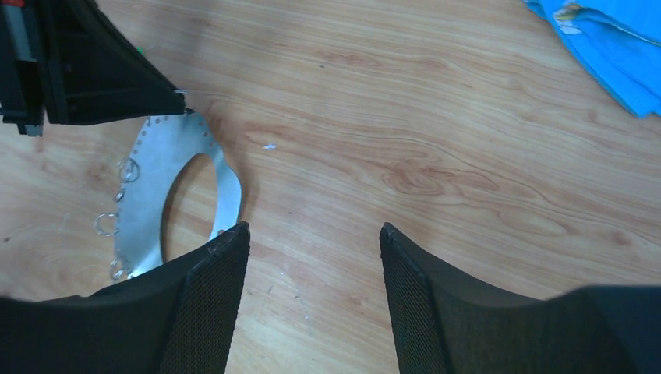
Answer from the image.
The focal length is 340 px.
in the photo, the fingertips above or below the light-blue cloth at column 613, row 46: below
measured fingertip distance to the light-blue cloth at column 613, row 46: 9.1 inches
